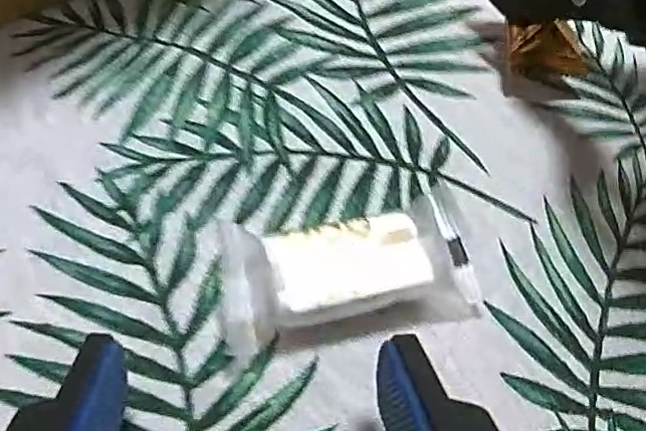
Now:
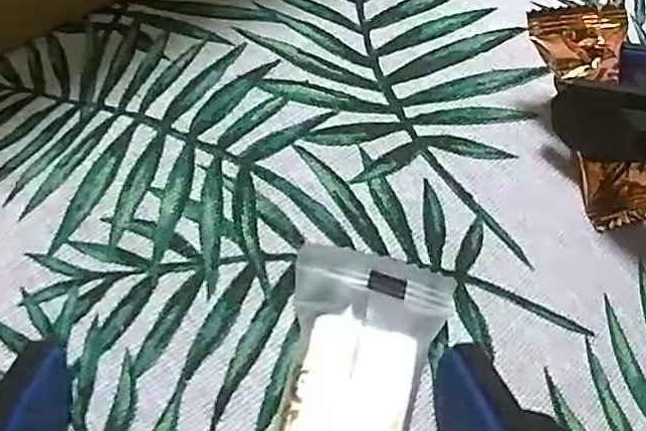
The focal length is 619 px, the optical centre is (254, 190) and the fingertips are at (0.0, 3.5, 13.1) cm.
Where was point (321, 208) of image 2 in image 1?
[329, 121]
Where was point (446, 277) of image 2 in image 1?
[423, 173]
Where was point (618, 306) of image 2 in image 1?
[554, 205]
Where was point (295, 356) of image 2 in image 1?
[315, 219]
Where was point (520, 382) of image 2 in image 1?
[482, 250]
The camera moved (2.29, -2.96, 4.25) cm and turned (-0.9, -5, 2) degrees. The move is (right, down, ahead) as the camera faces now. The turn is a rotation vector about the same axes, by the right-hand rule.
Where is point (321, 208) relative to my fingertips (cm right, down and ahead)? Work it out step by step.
In image 1: (329, 121)
Lens distortion: small
Corrected for the turn = (329, 121) rotated by (0.9, 5, -2) degrees = (382, 106)
Shift in y = 106 - 208 = -102 px
Pixels from centre = 106 - 190 = -84 px
Depth = (focal length * move down - pixels from centre * move ahead) / shift = (619 * (-2.96) - (-84) * 4.25) / (-102) = (-1832.24 - (-357)) / (-102) = -1475.24 / (-102) = 14.5 cm
Right of the camera = (x - centre x) * depth / focal length = (321 - 254) * 14.5 / 619 = 1.6 cm
Down from the camera = (y - centre y) * depth / focal length = (208 - 190) * 14.5 / 619 = 0.4 cm
From the fingertips = (right, down, depth) - fingertips = (1.6, 0.4, 14.5) - (0.0, 3.5, 13.1) = (1.6, -3.1, 1.4) cm
Would closing now pinch that exact spot? no
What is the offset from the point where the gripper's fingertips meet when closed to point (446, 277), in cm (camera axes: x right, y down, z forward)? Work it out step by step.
In image 1: (423, 173)
Lens distortion: small
Corrected for the turn = (423, 173) rotated by (0.9, 5, -2) degrees = (482, 156)
Shift in y = 156 - 277 = -121 px
Pixels from centre = 156 - 190 = -34 px
Depth = (focal length * move down - pixels from centre * move ahead) / shift = (619 * (-2.96) - (-34) * 4.25) / (-121) = (-1832.24 - (-144.5)) / (-121) = -1687.74 / (-121) = 13.9 cm
Right of the camera: about 4.5 cm
Down from the camera: about 2.1 cm
From the fingertips = (right, down, depth) - fingertips = (4.5, 2.1, 13.9) - (0.0, 3.5, 13.1) = (4.5, -1.4, 0.8) cm
Would closing now pinch that exact spot? maybe
